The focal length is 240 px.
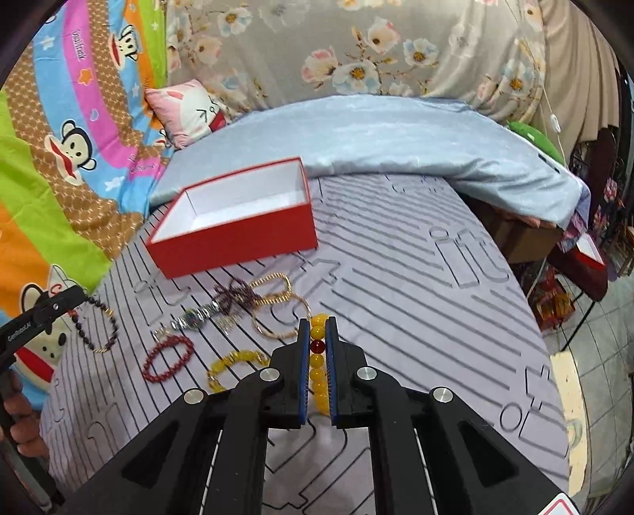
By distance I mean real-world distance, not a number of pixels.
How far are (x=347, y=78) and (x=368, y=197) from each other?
0.93 m

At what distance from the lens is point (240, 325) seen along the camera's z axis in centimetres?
24.6

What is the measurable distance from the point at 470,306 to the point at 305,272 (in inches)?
7.39

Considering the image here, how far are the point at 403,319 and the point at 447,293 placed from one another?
0.194 ft

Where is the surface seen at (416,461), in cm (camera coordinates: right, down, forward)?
(2.1, 4.3, 3.8)

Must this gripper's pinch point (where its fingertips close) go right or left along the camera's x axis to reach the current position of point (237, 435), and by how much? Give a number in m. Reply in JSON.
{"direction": "left", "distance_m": 0.021}

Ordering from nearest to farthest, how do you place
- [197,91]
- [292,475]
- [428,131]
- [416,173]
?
1. [292,475]
2. [416,173]
3. [428,131]
4. [197,91]

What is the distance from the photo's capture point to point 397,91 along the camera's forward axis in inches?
36.52

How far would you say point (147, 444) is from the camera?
0.04 meters

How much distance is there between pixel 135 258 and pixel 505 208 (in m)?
0.75

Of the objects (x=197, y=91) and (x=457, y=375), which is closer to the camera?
(x=457, y=375)

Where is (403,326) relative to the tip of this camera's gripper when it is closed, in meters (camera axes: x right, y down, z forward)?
(0.079, 0.019, 0.086)

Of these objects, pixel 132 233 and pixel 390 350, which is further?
pixel 132 233

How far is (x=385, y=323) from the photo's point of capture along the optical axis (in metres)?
0.22

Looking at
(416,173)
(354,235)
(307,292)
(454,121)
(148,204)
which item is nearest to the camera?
(307,292)

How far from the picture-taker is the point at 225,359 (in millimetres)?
213

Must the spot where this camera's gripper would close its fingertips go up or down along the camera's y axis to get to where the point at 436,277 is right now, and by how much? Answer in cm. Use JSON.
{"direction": "up", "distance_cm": 2.5}

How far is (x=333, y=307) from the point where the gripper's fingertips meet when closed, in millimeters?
117

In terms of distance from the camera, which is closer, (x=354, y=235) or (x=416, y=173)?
(x=354, y=235)

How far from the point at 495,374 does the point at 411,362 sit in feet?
0.27

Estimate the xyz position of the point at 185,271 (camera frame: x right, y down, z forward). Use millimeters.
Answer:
(-185, 7, 309)

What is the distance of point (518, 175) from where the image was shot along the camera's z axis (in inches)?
14.94

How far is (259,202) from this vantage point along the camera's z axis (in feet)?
1.41

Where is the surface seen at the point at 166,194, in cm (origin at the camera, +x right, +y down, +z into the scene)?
(-36.9, -17.5, 49.8)

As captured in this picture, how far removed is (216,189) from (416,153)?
16.04 inches

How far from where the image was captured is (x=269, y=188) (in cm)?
43.6

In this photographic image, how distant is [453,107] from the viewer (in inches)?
33.47
